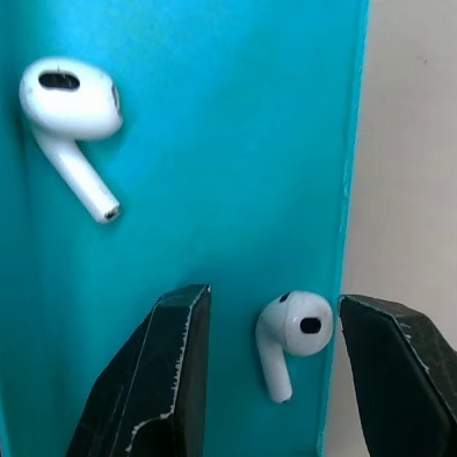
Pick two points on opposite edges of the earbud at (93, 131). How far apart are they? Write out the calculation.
Real span ≈ 1.7 cm
Edge pixels: (44, 152), (122, 120)
Span in pixels = sqrt((122 - 44)^2 + (152 - 120)^2) = 84 px
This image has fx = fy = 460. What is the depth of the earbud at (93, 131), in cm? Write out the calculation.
Distance from the camera = focal length * real span / span in pixels = 460 * 1.7 / 84 = 9.3 cm
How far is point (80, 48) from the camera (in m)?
0.09
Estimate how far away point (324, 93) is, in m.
0.10
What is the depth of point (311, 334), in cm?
10.9
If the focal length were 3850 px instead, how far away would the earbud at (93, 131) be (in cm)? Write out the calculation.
Distance from the camera = focal length * real span / span in pixels = 3850 * 1.7 / 84 = 77.9 cm
